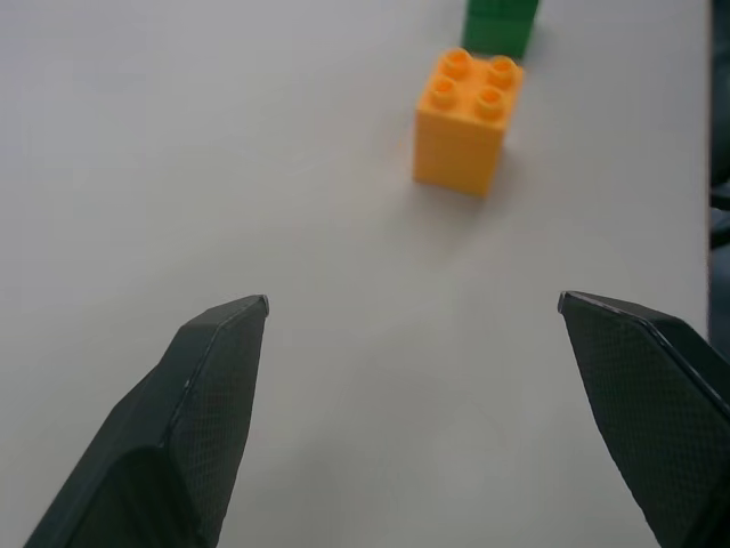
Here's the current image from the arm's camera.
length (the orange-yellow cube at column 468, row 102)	0.048 meters
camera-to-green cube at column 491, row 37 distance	0.210 meters
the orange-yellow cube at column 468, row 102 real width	0.031 meters
